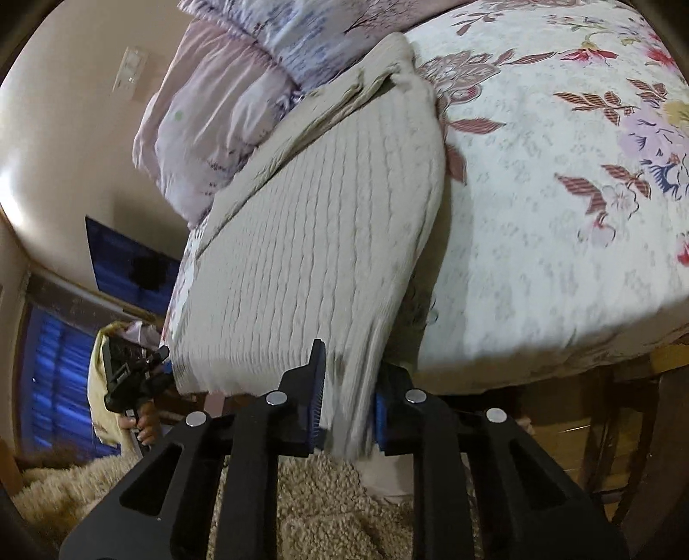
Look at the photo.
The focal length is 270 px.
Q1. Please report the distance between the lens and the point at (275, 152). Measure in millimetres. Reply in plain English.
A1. Close to 314 millimeters.

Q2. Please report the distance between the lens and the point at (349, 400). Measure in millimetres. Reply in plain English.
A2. Close to 93 millimeters.

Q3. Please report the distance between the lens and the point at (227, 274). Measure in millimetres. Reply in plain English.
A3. Close to 291 millimeters.

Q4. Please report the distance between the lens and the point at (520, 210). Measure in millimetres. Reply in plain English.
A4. Close to 86 millimeters.

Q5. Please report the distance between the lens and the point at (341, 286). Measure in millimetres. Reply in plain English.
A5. Close to 138 millimeters.

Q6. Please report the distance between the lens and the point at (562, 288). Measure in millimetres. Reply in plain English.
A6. Close to 65 millimeters.

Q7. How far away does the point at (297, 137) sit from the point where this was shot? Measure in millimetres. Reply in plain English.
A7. Roughly 269 millimeters from the viewpoint.

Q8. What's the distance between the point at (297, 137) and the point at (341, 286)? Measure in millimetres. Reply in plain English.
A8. Just about 218 millimeters.

